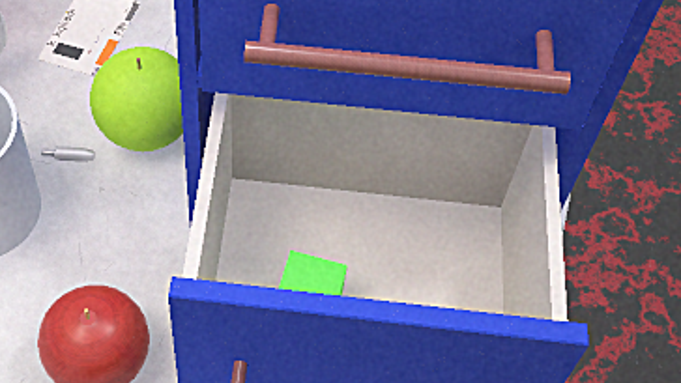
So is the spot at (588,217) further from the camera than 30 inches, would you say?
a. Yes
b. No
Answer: a
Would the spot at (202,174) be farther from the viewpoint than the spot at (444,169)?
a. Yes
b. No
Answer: b
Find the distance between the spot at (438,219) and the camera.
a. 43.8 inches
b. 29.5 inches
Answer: b
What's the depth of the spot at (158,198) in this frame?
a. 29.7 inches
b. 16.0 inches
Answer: a
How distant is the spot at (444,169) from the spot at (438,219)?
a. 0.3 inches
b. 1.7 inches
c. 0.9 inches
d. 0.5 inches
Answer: b
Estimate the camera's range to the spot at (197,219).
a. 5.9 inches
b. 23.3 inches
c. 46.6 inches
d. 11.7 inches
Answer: b
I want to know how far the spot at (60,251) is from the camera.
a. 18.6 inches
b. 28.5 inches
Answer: b
